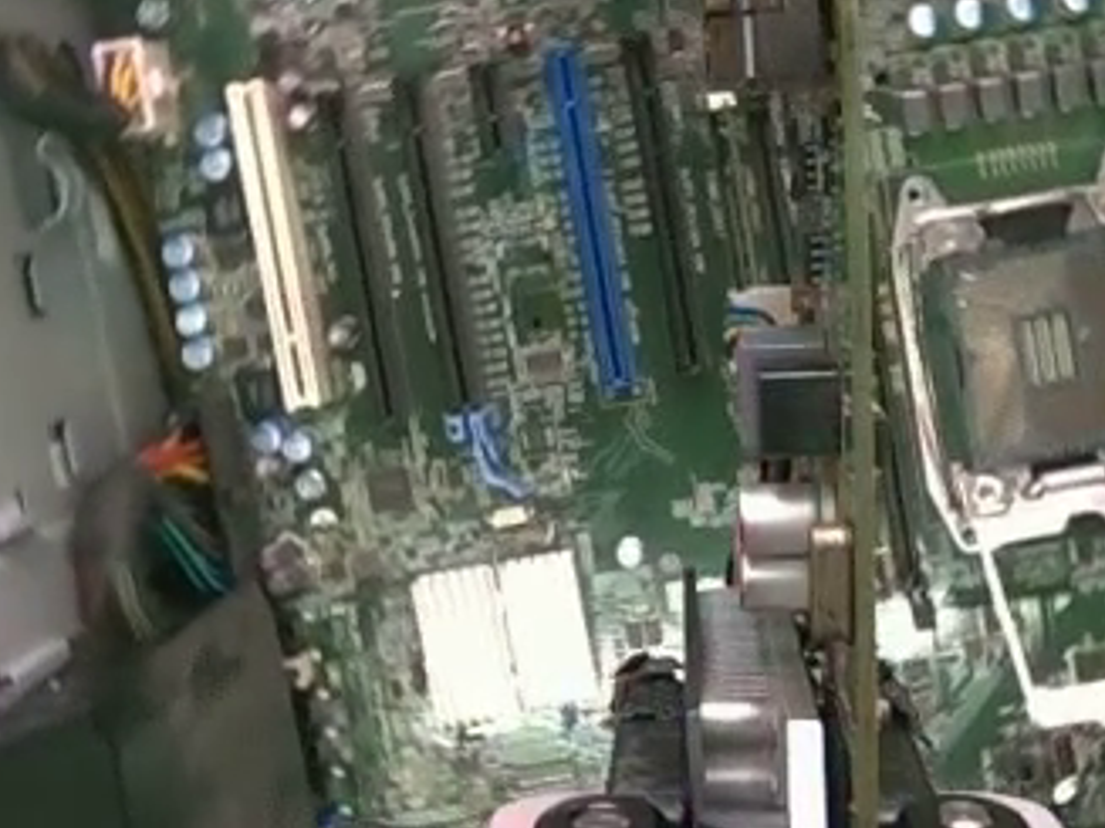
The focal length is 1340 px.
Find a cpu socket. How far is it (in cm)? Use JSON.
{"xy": [1039, 302], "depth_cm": 35.9}
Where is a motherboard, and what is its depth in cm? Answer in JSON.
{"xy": [481, 241], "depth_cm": 35.8}
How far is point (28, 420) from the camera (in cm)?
29.0
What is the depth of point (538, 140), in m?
0.356
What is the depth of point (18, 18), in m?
0.314
